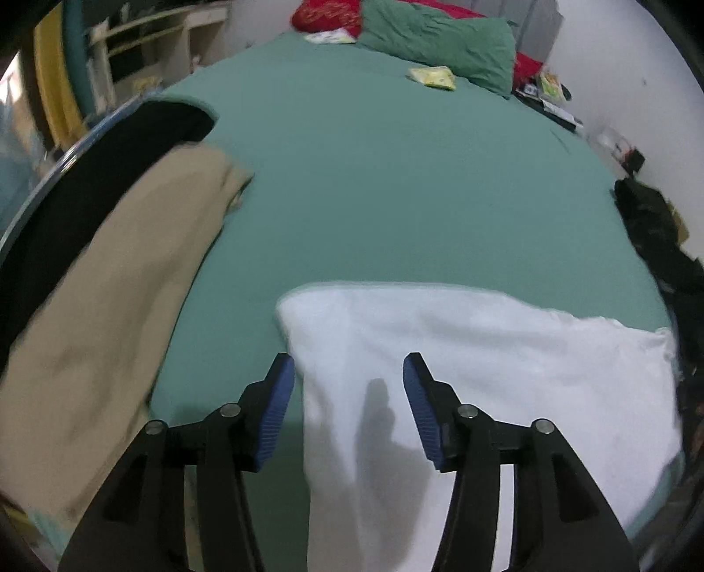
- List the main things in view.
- Bed, pillows, white cloth, beige cloth, black cloth, shelf, grippers
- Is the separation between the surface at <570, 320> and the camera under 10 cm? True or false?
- False.
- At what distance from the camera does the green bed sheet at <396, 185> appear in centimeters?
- Around 25.5 cm.
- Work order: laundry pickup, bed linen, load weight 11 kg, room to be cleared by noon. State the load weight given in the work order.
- 11 kg
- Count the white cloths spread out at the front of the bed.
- There is one white cloth.
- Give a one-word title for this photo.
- Bedroom
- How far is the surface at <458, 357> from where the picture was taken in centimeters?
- Around 15.9 cm.
